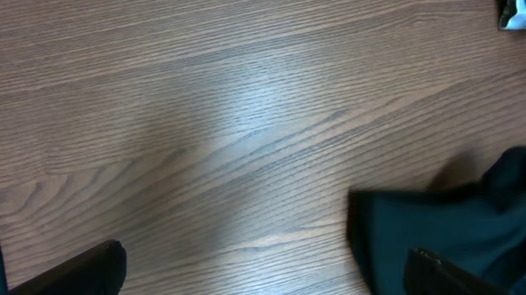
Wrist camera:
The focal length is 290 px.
please estimate depth for the dark cloth at (484,224) Answer: About 316mm.
Is the dark cloth at (484,224) on the gripper's right or left side? Answer: Right.
